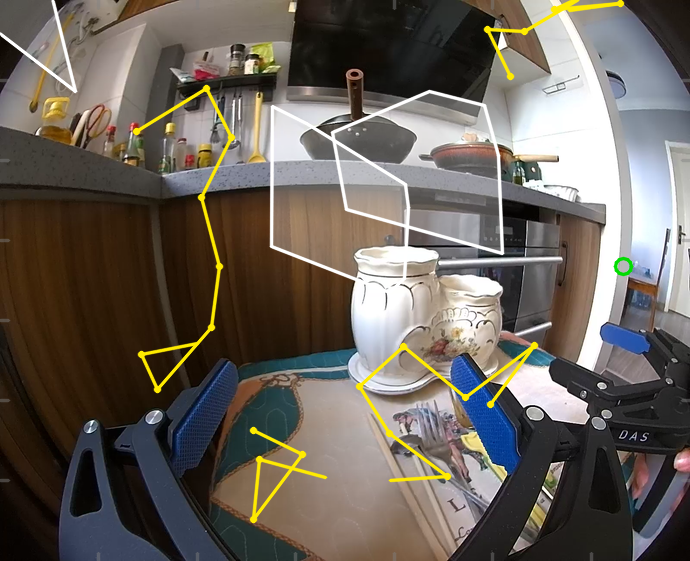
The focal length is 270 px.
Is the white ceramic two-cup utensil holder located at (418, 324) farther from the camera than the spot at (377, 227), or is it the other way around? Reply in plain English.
That's the spot at (377, 227).
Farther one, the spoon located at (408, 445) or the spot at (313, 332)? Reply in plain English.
Probably the spot at (313, 332).
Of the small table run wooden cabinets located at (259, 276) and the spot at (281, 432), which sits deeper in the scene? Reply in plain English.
the small table run wooden cabinets located at (259, 276)
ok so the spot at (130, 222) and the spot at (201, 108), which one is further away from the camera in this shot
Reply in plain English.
That would be the spot at (201, 108).
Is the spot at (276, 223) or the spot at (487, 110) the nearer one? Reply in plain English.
The spot at (276, 223) is nearer the lens.
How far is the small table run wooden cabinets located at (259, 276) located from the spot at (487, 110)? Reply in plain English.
~58.3 in
